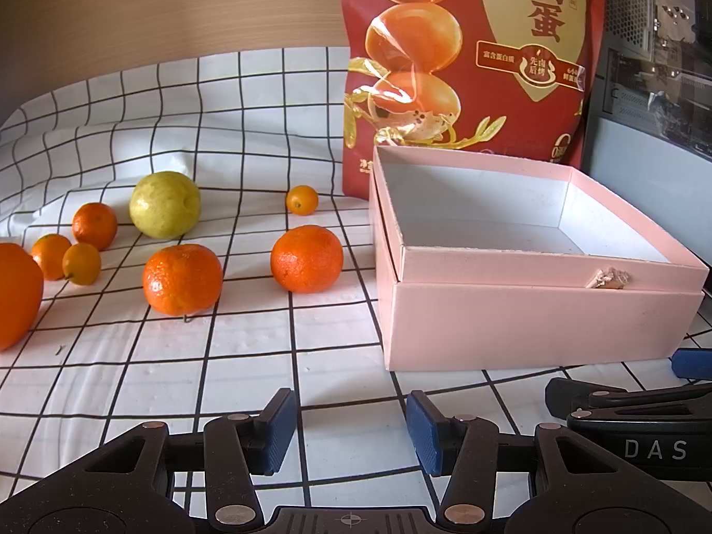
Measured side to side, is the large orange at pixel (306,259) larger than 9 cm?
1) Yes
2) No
2
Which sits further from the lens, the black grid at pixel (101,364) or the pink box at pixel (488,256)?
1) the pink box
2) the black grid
2
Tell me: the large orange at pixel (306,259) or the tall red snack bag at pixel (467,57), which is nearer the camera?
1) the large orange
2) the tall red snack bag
1
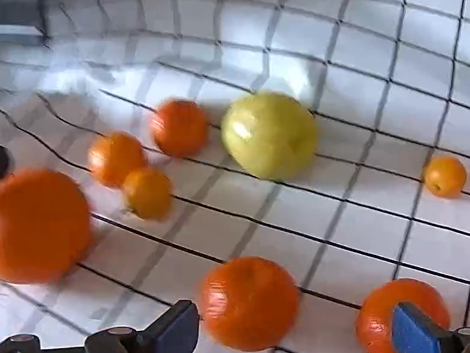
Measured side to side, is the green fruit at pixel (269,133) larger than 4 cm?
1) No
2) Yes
2
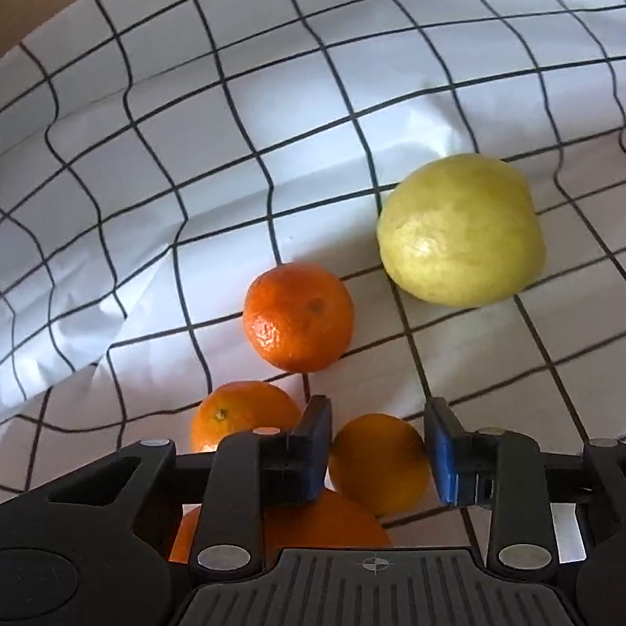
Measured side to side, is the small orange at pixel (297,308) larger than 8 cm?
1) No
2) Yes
1
